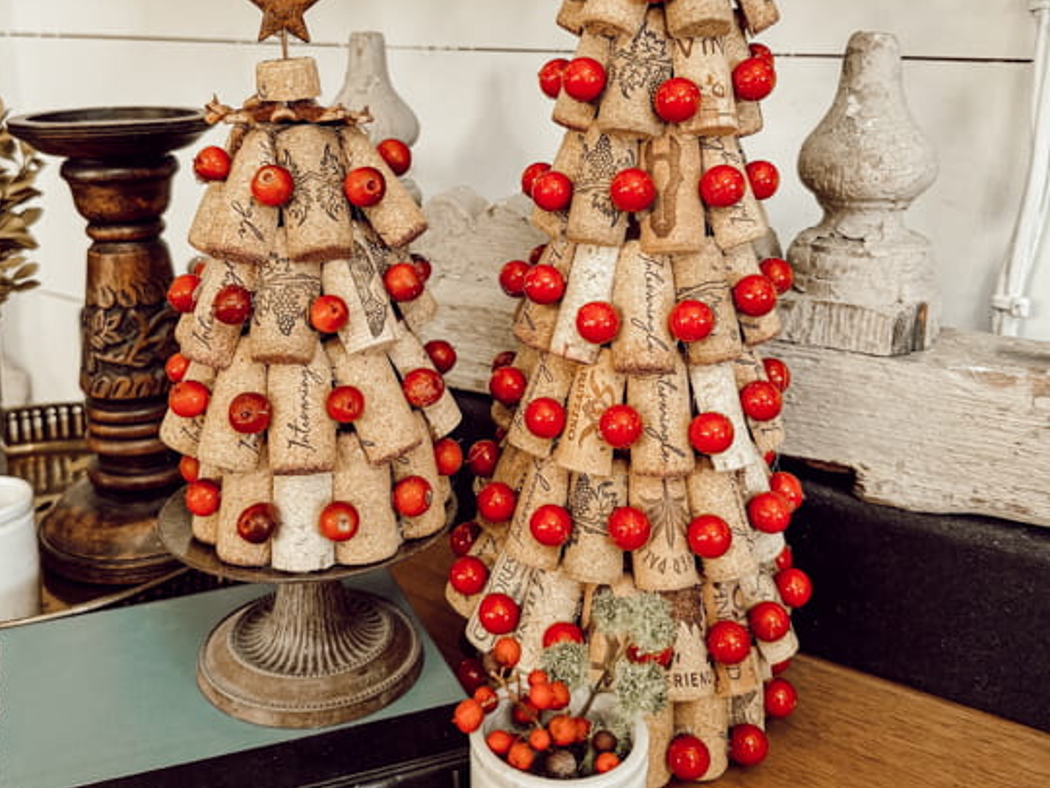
depth of the wine cork seen at <299, 416>: 459 mm
the wine cork seen at <299, 416> → the spot at pixel <286, 288> length: 40 mm
lens-to-carved wooden candlestick seen at <119, 336> distance: 598 mm
the spot at pixel <286, 288> depth from viewpoint: 459 mm
the spot at pixel <556, 558> z distance from camera: 474 mm
